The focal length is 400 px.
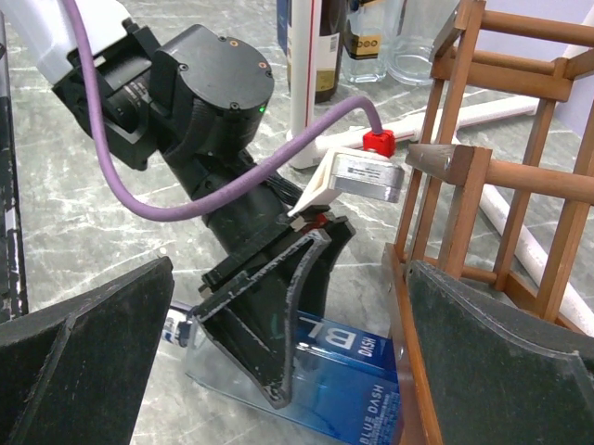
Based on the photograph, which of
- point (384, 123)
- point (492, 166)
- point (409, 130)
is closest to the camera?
point (492, 166)

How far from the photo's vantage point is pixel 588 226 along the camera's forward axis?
0.46m

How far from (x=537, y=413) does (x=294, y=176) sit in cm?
44.1

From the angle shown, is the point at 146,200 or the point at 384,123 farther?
the point at 384,123

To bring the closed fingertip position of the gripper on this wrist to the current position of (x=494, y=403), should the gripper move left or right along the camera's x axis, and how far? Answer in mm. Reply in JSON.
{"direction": "right", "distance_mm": 44}

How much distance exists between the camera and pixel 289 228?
0.25 m

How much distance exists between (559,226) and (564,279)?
0.130 ft

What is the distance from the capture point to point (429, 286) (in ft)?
0.40

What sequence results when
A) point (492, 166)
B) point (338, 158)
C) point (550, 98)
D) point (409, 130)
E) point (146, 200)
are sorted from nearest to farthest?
point (492, 166)
point (338, 158)
point (550, 98)
point (146, 200)
point (409, 130)

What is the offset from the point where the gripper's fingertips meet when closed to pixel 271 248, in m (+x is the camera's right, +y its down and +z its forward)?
(-0.013, -0.001, 0.107)

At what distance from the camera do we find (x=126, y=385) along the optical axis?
0.11m

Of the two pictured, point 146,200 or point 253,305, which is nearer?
point 253,305

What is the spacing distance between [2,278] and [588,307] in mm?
593

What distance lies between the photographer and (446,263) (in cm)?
19.8

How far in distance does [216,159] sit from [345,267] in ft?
0.66

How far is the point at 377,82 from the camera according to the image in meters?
0.61

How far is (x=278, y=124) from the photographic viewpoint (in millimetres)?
551

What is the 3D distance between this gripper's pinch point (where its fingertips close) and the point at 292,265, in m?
0.10

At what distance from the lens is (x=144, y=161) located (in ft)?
1.00

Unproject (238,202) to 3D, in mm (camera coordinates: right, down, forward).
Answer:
(-40, -14, 280)

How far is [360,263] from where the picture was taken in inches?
16.74

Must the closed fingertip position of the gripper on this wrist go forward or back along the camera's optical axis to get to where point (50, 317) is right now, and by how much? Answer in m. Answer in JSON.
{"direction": "back", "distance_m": 0.058}

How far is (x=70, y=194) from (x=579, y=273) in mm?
578

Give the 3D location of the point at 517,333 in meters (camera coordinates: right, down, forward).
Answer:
(0.044, 0.022, 0.079)

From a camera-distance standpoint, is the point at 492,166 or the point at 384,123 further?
the point at 384,123

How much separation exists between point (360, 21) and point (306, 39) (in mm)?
214

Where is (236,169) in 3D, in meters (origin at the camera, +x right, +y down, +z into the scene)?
(-0.043, -0.038, 0.284)
